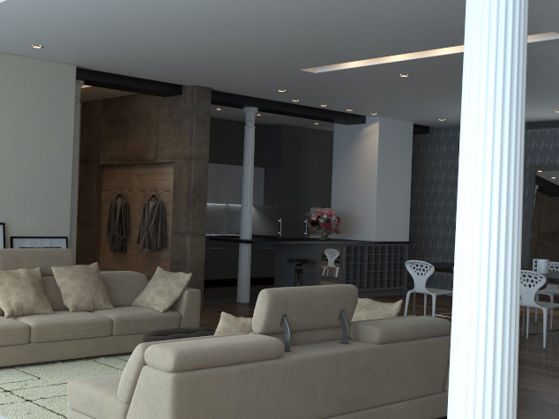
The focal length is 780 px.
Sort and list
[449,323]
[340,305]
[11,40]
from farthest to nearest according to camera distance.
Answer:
[11,40]
[449,323]
[340,305]

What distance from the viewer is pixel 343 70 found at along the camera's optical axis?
349 inches

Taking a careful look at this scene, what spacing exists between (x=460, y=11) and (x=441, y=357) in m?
2.72

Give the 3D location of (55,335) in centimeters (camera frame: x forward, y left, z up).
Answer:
(650, 188, -106)

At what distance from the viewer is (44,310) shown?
6.79m

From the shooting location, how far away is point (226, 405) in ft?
12.9

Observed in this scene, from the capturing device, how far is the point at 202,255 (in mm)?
10423

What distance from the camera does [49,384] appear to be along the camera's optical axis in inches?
228

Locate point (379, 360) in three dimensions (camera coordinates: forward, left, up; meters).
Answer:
(4.81, -0.61, -0.92)

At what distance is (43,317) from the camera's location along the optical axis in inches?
262

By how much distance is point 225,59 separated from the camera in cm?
843

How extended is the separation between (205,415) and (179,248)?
21.9 feet

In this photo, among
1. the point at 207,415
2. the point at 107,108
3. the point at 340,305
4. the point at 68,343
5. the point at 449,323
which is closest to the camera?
the point at 207,415

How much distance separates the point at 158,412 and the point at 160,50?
506 cm

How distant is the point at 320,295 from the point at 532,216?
9.11 m

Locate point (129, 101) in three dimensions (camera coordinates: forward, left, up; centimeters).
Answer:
(1138, 221, 158)

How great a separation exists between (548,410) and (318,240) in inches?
268

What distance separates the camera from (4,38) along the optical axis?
25.1 ft

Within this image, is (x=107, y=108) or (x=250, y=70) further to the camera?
(x=107, y=108)

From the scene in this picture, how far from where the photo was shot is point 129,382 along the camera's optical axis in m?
3.95

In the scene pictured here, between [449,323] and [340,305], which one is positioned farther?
[449,323]

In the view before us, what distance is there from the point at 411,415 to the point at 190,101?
6.31 m

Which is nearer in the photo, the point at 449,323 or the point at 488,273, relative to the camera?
the point at 488,273
